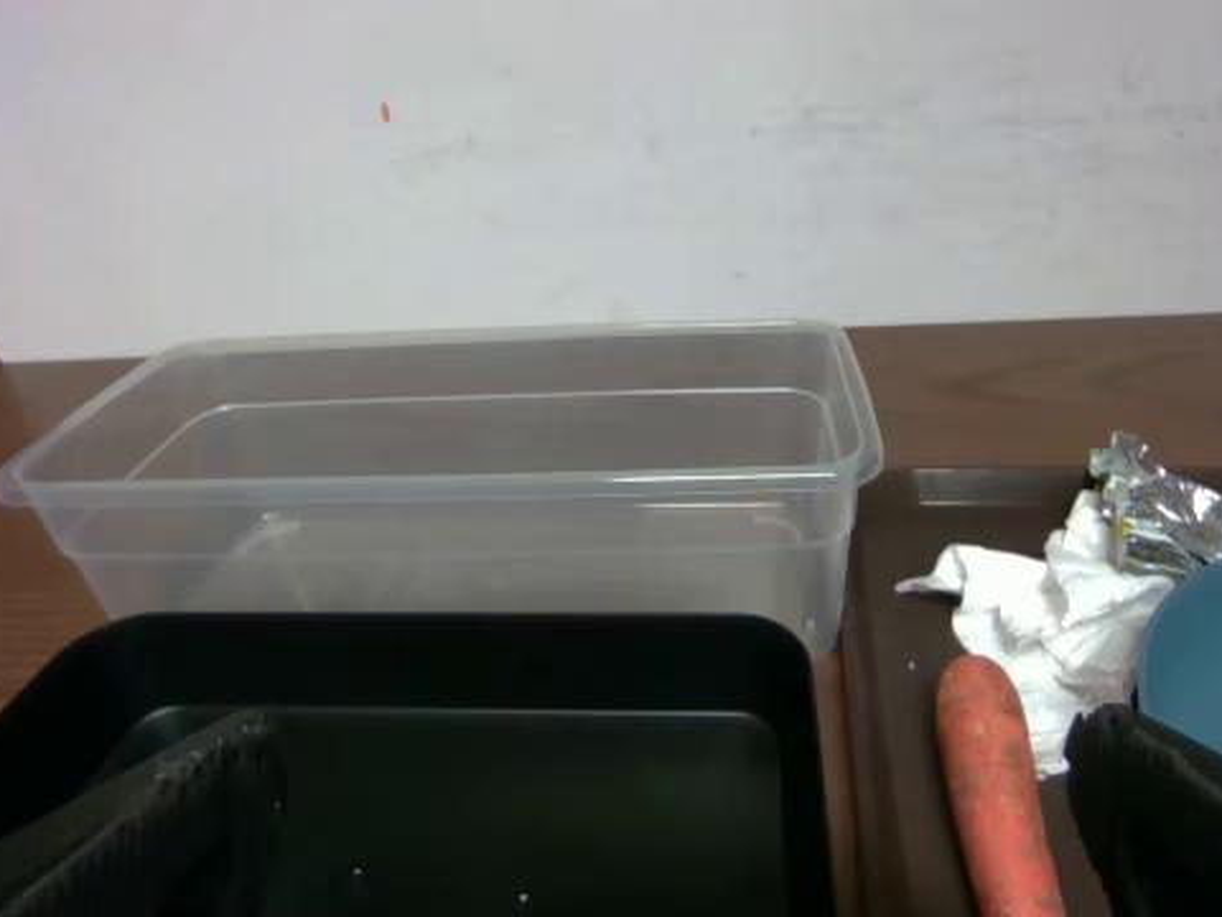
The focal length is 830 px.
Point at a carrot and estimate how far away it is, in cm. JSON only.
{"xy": [989, 767], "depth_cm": 25.2}
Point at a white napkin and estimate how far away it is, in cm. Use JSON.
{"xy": [1050, 615], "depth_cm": 31.8}
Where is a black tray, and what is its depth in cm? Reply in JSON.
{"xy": [553, 765], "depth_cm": 29.1}
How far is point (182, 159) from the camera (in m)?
0.562
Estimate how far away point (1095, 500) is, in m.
0.365
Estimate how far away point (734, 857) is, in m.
0.257
